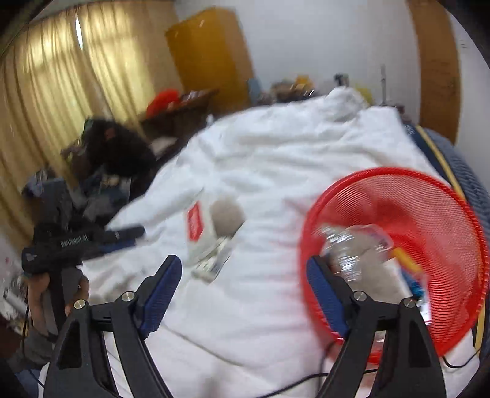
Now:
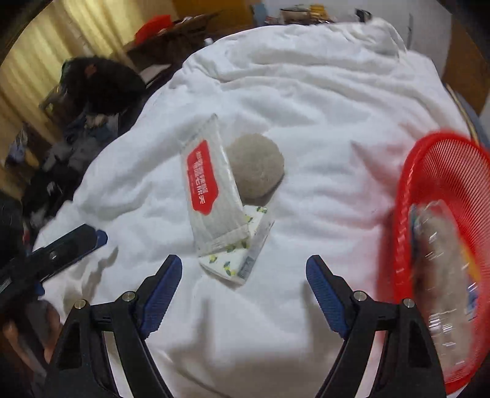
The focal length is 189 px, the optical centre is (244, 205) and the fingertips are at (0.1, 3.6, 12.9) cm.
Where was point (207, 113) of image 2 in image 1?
[201, 186]
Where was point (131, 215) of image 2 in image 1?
[150, 245]
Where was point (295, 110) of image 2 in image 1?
[257, 183]
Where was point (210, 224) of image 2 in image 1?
[198, 247]
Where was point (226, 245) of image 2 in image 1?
[206, 255]
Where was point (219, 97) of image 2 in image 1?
[211, 176]
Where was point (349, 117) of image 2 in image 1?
[293, 181]
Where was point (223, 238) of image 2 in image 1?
[204, 252]
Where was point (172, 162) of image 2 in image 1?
[178, 215]
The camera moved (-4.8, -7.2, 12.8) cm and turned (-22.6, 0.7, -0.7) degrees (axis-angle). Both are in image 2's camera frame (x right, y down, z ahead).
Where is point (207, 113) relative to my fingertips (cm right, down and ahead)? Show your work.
In image 1: (201, 186)
Lens distortion: too large to triangulate
Estimated depth ~ 22.9 cm
Right of the camera ~ -4.9 cm
Down from the camera ~ -12.4 cm
Offset = (right, down, depth) - fingertips = (-4.9, -12.4, 22.9) - (0.1, 3.6, 12.9) = (-5.0, -16.0, 10.0) cm
Between the fingers? no
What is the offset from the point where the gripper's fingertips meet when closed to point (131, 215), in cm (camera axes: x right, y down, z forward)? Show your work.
In image 1: (150, 245)
Lens distortion: too large to triangulate
Estimated depth ~ 21.4 cm
Right of the camera ~ -14.6 cm
Down from the camera ~ 1.2 cm
Offset = (right, down, depth) - fingertips = (-14.6, 1.2, 21.4) - (0.1, 3.6, 12.9) = (-14.7, -2.4, 8.5) cm
Between the fingers? no
